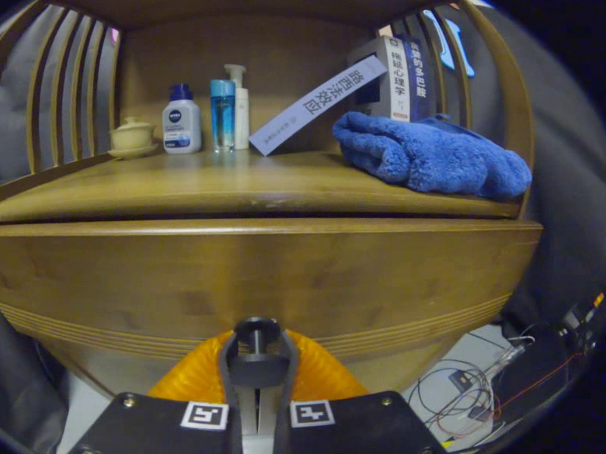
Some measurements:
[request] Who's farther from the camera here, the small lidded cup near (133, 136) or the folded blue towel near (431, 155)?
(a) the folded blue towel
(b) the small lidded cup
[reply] b
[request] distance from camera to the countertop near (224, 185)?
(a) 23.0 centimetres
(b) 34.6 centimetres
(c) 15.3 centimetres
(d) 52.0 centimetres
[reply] c
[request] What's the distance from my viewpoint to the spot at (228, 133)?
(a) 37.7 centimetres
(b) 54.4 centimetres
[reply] a
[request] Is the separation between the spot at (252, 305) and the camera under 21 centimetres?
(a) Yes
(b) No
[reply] a
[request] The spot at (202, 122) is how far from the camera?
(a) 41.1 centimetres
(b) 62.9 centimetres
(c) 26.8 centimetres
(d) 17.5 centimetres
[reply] a
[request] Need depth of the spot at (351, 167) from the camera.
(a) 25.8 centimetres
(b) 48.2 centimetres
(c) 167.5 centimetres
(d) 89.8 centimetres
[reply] a
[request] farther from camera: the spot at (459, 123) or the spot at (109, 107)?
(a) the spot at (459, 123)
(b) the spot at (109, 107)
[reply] b
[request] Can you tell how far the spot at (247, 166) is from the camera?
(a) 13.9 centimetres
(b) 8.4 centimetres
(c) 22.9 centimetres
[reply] c
